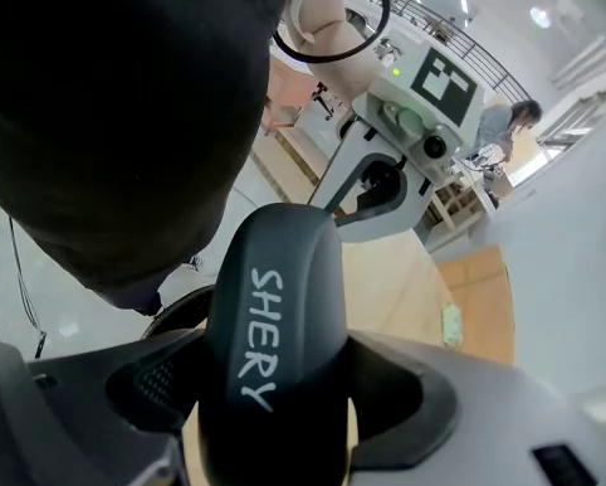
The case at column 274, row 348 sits 80 millimetres from the camera.
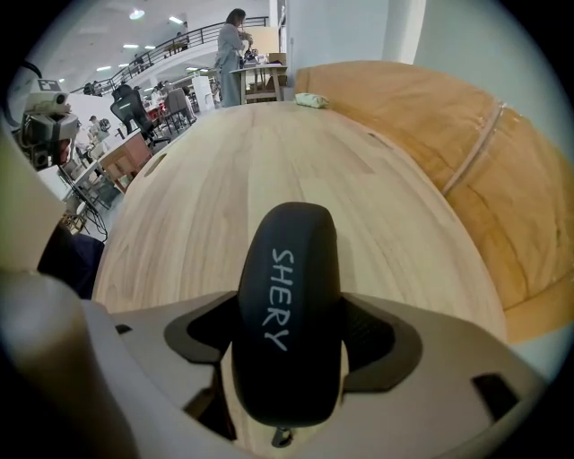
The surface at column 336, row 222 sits 162 millimetres from the camera.
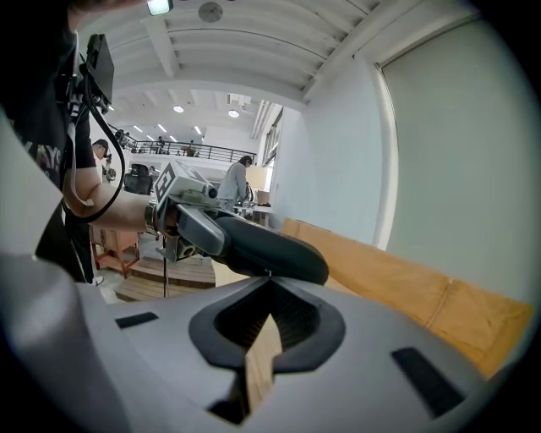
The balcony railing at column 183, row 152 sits 4688 millimetres from the camera.
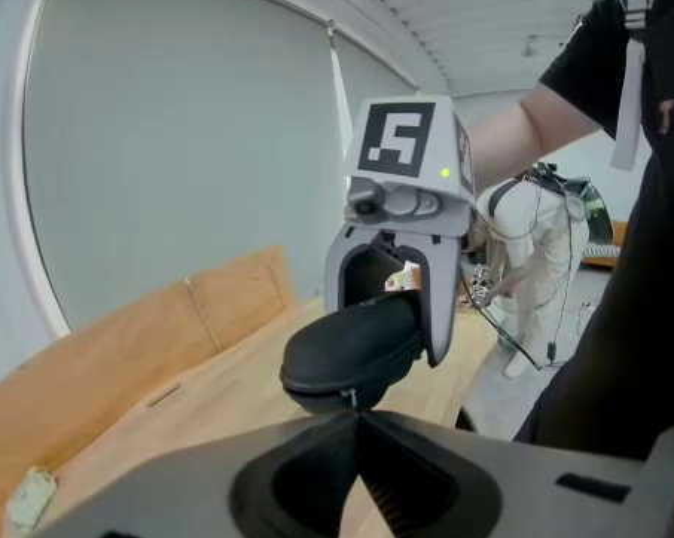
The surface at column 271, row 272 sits 893 millimetres from the camera.
